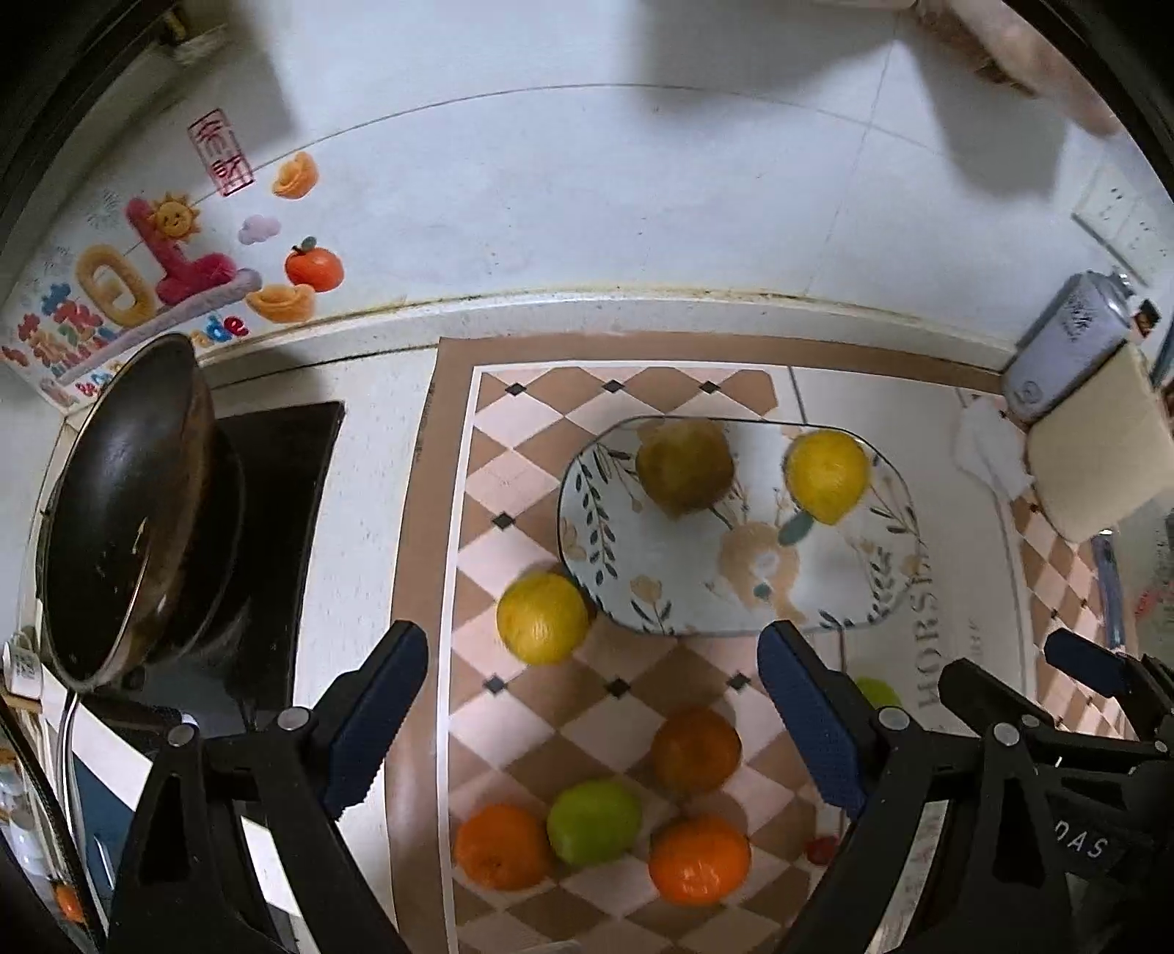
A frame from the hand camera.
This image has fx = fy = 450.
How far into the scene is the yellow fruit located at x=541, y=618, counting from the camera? About 254 millimetres from the camera.
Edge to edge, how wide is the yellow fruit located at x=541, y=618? My estimate is 57 millimetres.
